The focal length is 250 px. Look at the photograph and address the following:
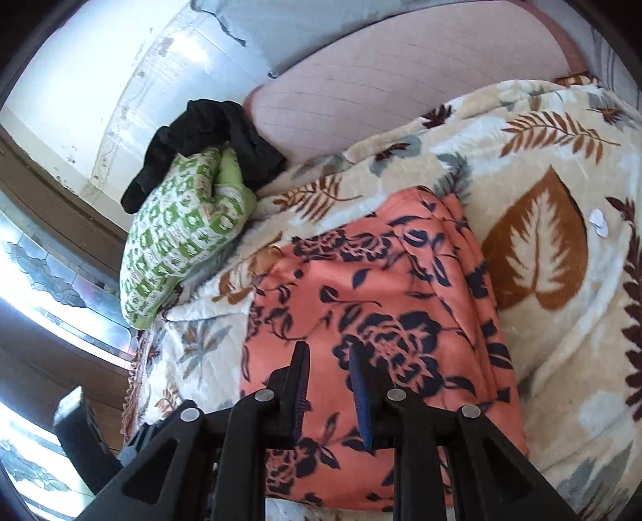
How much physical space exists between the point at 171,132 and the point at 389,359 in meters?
0.59

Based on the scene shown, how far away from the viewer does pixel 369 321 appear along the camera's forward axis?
0.17 metres

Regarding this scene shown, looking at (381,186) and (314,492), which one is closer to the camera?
(314,492)

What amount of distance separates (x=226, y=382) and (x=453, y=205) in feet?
1.15

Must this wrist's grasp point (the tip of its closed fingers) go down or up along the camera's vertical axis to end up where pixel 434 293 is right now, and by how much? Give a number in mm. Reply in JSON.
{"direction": "up", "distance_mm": 29}

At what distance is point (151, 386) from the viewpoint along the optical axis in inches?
17.77

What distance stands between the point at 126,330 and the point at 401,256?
46.01 inches

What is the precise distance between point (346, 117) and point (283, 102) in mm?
124

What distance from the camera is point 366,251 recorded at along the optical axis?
229mm

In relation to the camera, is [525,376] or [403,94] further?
[403,94]

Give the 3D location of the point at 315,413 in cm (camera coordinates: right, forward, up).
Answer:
(-0.7, 16.4, -9.7)

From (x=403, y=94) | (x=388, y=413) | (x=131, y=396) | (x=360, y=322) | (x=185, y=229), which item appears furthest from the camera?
(x=131, y=396)

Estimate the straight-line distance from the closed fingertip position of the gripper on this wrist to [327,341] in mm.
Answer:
56

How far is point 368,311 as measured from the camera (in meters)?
0.18

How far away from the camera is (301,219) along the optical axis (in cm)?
38.4

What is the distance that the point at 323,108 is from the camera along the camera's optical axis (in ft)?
1.10

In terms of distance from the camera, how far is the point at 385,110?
1.035 ft

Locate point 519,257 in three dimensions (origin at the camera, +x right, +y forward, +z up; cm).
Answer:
(17.2, 16.9, 2.2)

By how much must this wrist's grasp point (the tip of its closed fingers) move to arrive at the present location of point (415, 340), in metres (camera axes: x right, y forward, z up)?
(0.057, 0.021, -0.001)

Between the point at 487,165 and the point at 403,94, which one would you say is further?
the point at 403,94

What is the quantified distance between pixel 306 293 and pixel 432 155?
0.24 m

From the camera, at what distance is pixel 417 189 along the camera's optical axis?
0.23m

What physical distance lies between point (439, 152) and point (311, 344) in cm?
28.5

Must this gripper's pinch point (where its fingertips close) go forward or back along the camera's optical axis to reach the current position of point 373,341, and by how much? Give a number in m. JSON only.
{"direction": "forward", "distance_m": 0.036}

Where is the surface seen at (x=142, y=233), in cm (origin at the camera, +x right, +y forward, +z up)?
(-39.3, 41.4, 10.6)

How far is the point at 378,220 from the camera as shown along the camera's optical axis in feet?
0.84

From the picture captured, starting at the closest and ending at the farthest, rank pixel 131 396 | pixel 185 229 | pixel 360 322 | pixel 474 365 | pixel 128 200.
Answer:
pixel 474 365, pixel 360 322, pixel 185 229, pixel 128 200, pixel 131 396
